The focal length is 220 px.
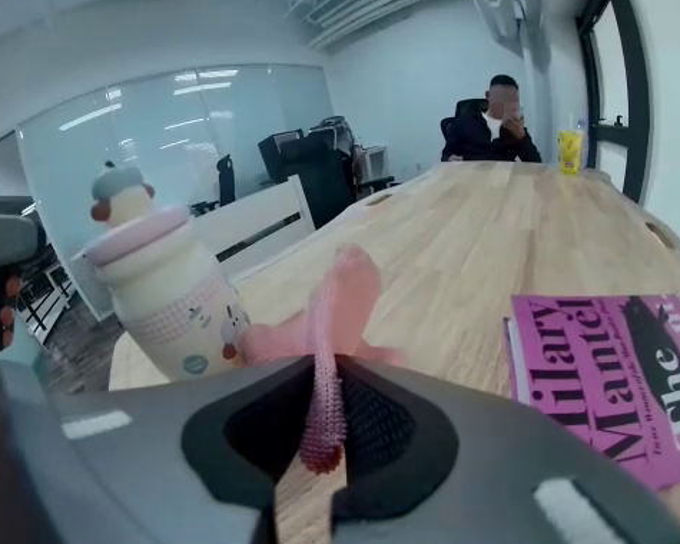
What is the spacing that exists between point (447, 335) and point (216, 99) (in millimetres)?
3232

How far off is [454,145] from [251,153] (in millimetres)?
2488

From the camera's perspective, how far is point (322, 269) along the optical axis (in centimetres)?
33.5

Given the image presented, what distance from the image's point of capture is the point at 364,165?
3138 millimetres

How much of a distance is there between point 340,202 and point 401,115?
2.383 m

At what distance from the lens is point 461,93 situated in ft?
6.584

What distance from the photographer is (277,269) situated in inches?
14.42

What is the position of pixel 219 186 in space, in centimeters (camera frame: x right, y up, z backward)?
(-138.3, 96.4, -213.4)

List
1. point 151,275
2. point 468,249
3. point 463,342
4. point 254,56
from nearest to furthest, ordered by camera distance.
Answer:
point 151,275 < point 463,342 < point 468,249 < point 254,56

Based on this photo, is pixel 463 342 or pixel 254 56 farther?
pixel 254 56

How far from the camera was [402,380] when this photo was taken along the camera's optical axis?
73mm

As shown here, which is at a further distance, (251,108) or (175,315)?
(251,108)

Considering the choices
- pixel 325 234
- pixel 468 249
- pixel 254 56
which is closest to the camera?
pixel 468 249

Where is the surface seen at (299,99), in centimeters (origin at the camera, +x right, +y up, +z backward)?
(-60.7, 270.9, -272.8)

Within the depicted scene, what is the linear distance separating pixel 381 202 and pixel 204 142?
2.643 m

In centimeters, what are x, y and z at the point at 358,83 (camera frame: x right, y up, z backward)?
(34.5, 301.4, -271.8)

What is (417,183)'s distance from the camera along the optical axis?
67.4 cm

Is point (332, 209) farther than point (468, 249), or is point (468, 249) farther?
point (332, 209)

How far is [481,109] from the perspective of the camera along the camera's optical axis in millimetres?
1025

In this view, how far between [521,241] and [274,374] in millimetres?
378

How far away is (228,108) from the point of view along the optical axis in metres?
2.073

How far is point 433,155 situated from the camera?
107.46 inches

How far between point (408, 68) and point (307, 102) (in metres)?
1.656
